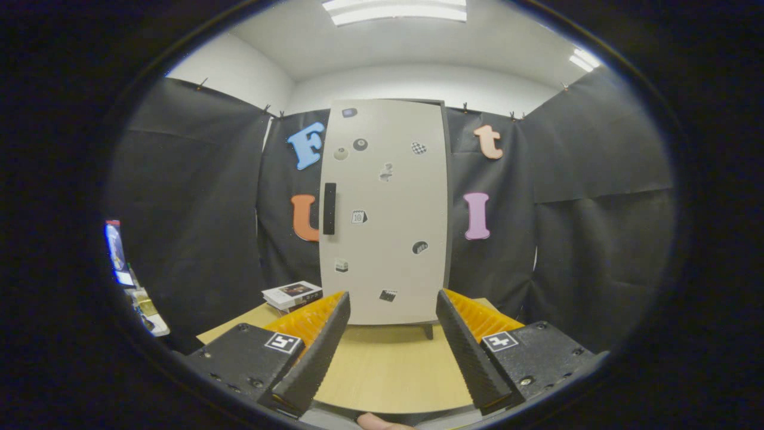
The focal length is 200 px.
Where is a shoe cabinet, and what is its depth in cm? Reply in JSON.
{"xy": [385, 215], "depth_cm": 50.2}
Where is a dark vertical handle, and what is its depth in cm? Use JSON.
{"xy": [329, 208], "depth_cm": 48.6}
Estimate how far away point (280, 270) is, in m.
1.062
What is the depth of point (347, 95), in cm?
147.6
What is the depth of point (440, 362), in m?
0.431
